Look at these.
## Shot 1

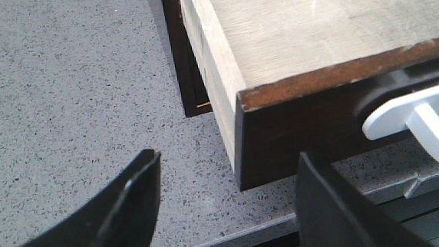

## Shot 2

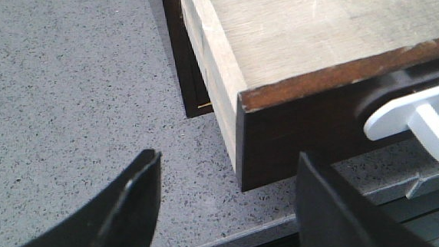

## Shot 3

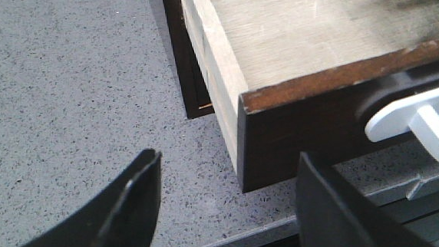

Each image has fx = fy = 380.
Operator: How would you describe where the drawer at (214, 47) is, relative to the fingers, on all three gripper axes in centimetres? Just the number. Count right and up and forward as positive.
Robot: (-0.6, 1.9, 7.4)
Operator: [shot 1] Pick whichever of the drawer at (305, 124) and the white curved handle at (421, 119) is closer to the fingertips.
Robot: drawer
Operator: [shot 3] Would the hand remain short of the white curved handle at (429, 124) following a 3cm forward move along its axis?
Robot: Yes
